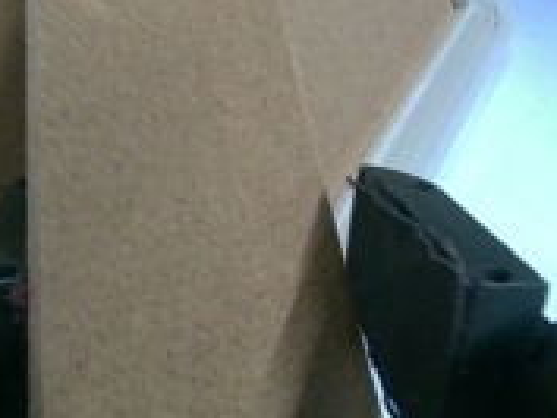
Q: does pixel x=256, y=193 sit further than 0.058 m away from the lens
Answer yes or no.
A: yes
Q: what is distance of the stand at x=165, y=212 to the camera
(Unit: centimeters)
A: Looks like 8.4 cm.
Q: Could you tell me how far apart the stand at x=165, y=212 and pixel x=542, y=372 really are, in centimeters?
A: Close to 4.5 cm.
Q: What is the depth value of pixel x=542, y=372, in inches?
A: Maybe 3.0 in.
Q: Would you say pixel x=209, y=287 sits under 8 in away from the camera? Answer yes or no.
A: yes
